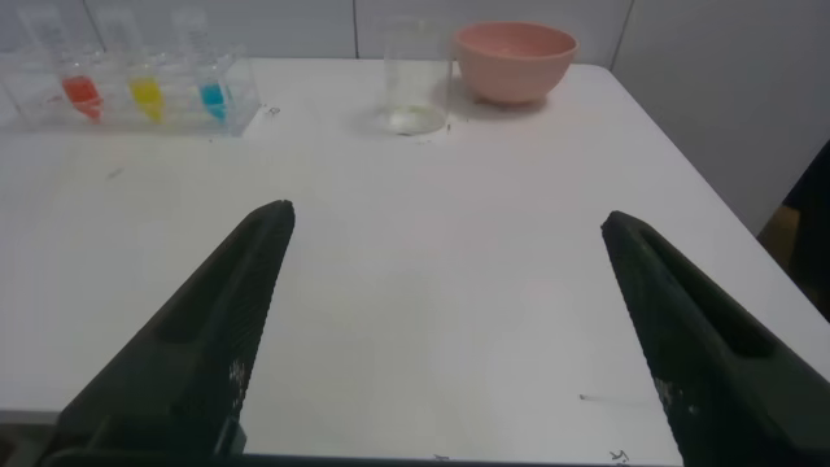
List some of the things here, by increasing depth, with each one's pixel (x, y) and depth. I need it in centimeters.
test tube: [44, 25], 40.6 cm
clear glass beaker: [416, 52], 42.8 cm
test tube: [218, 88], 44.4 cm
pink bowl: [503, 62], 46.1 cm
clear test tube rack: [38, 97], 46.9 cm
test tube: [119, 31], 62.9 cm

